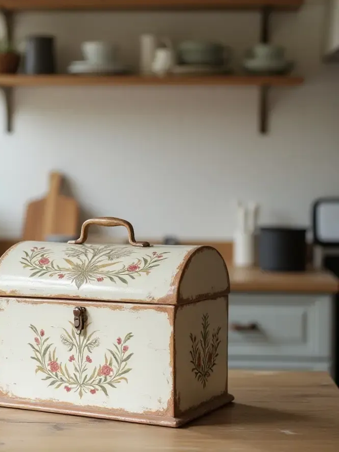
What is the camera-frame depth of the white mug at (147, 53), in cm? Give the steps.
Opposite edges: (148, 33), (148, 74)
Real span across the view ≈ 16.8 cm
Span in pixels = 74 − 33 = 41 px
Focal length ≈ 780 px
Depth = focal length × real span / span in pixels = 780 × 16.8 / 41 = 319.6 cm
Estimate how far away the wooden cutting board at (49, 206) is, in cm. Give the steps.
Opposite edges: (51, 171), (51, 236)
Real span across the view ≈ 28.0 cm
Span in pixels = 236 − 171 = 65 px
Depth = focal length × real span / span in pixels = 780 × 28.0 / 65 = 336.0 cm
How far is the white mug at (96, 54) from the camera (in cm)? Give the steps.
Opposite edges: (81, 52), (112, 52)
Real span across the view ≈ 12.3 cm
Span in pixels = 112 − 81 = 31 px
Depth = focal length × real span / span in pixels = 780 × 12.3 / 31 = 309.5 cm
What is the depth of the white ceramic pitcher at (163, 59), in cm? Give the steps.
Opposite edges: (168, 39), (160, 75)
Real span across the view ≈ 15.1 cm
Span in pixels = √((168 − 160)² + (75 − 39)²) = 37 px
Depth = focal length × real span / span in pixels = 780 × 15.1 / 37 = 318.3 cm
